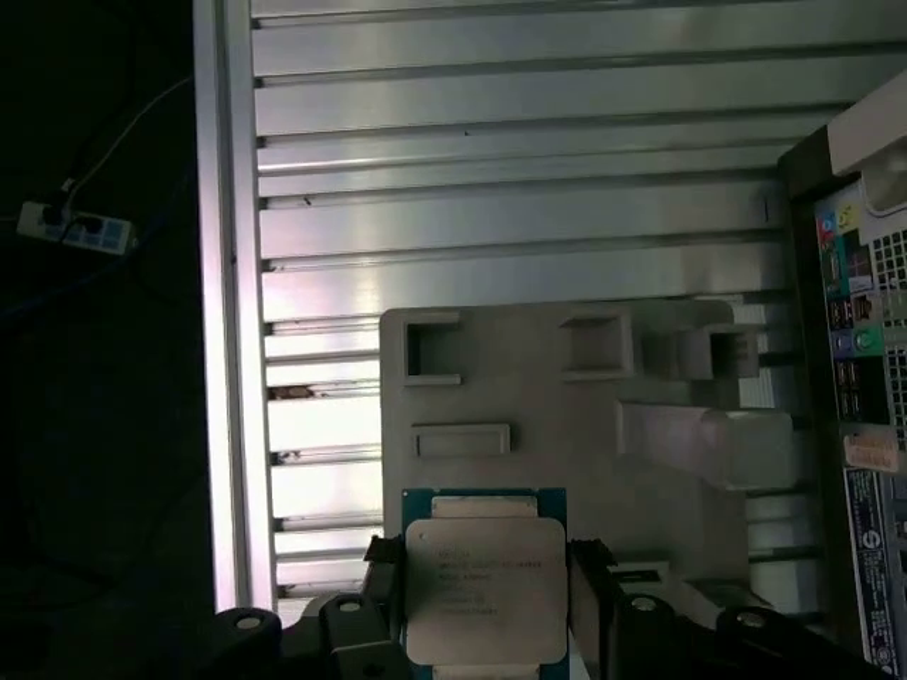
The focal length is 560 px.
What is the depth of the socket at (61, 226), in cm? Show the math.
Actual size ≈ 24.6 cm
Edges: (20, 218), (134, 240)
Size in pixels = sqrt((134 - 20)^2 + (240 - 218)^2) = 116 px
Distance = focal length * actual size / size in pixels = 560 * 24.6 / 116 = 118.8 cm
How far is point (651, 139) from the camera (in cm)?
35.6
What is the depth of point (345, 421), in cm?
34.1
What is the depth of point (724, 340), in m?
0.319
